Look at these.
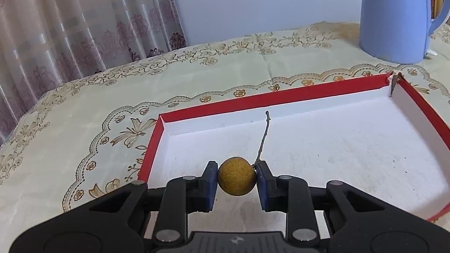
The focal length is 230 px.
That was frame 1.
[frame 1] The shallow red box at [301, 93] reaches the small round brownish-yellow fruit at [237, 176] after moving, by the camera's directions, 7.7 centimeters left, 5.8 centimeters down and 14.6 centimeters back.
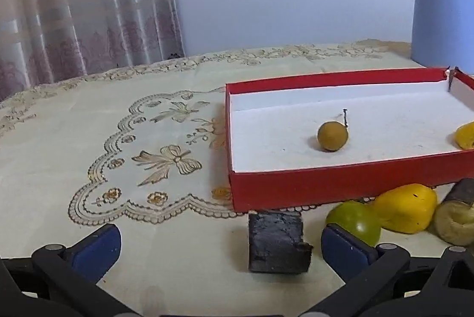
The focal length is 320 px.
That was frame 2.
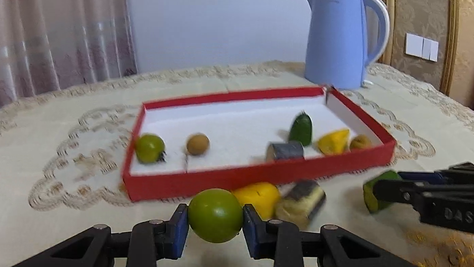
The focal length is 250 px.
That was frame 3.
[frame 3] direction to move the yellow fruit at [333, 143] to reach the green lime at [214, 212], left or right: left
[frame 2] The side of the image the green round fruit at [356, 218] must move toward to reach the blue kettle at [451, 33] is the right.
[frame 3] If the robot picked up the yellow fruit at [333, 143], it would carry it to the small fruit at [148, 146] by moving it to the left in the frame.
